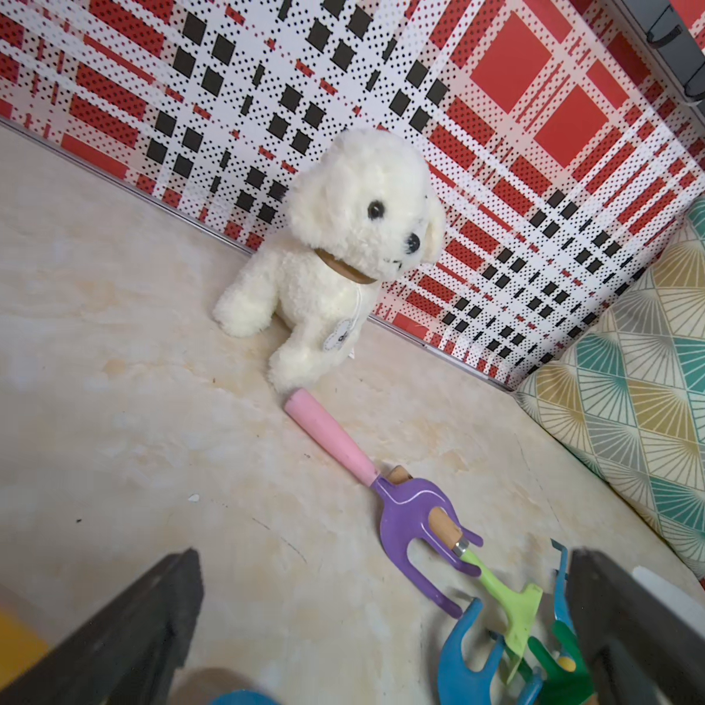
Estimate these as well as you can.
range to the purple rake seen at column 406, row 518 from gripper tips = 25.3 centimetres
